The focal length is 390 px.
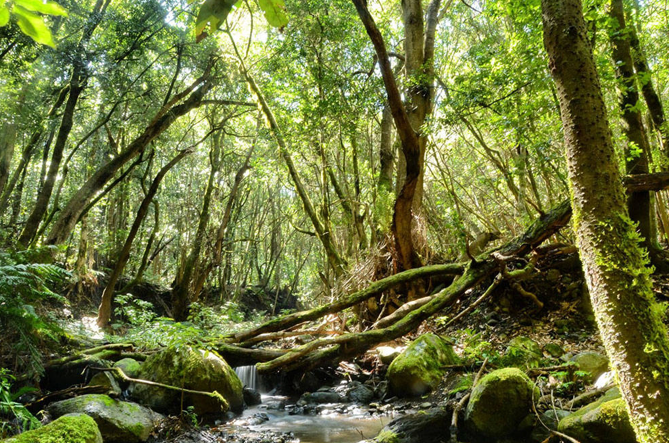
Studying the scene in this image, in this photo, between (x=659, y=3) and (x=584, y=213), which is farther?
(x=659, y=3)

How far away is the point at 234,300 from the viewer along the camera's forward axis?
1982 centimetres

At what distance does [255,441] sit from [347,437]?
117cm

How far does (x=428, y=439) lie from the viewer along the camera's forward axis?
4258 mm

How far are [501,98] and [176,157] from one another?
10.2 meters

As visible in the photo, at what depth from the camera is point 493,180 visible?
1298 centimetres

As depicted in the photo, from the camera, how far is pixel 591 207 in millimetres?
1627

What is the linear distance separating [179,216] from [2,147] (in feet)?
38.9

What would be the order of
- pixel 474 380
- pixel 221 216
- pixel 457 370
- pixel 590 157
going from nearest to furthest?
pixel 590 157
pixel 474 380
pixel 457 370
pixel 221 216

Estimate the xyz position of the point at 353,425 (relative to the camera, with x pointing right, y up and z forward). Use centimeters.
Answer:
(27, -287, 550)

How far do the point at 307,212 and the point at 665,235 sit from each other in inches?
326

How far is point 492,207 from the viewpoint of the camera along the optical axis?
15146 millimetres

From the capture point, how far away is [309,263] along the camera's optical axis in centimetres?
2996

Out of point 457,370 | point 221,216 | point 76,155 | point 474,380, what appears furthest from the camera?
point 221,216

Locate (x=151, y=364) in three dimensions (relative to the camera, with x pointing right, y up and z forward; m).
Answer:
(-3.01, -2.34, 6.39)

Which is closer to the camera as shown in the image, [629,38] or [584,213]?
[584,213]

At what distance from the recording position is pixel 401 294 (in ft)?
29.6

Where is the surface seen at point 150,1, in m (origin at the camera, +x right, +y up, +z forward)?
(-4.66, 5.58, 9.86)

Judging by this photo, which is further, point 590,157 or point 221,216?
point 221,216

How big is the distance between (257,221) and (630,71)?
2233 cm

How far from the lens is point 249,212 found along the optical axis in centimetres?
2623

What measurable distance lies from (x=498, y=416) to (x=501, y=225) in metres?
11.1

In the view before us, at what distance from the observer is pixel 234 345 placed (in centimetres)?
726
